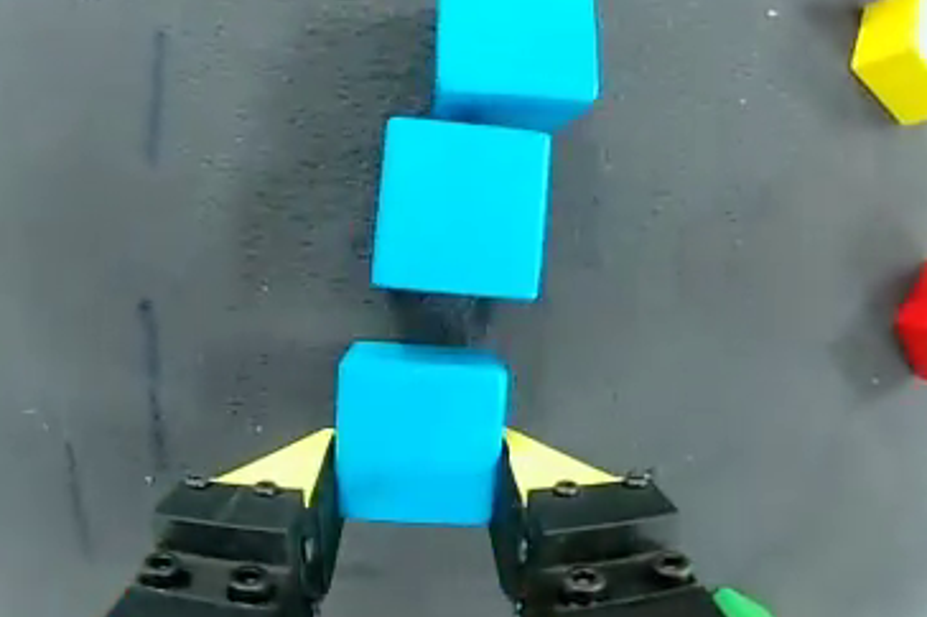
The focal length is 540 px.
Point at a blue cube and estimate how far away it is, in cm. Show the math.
Location: (416, 432)
Edge pixels: (333, 429), (504, 441)
Size in the image = √((504 − 333)² + (441 − 429)²) = 171 px
Physical size ≈ 3.1 cm
Distance = focal length × physical size ÷ size in the image = 540 × 3.1 ÷ 171 = 9.8 cm
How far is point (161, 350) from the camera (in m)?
0.121
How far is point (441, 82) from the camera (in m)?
0.092
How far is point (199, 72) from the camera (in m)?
0.122
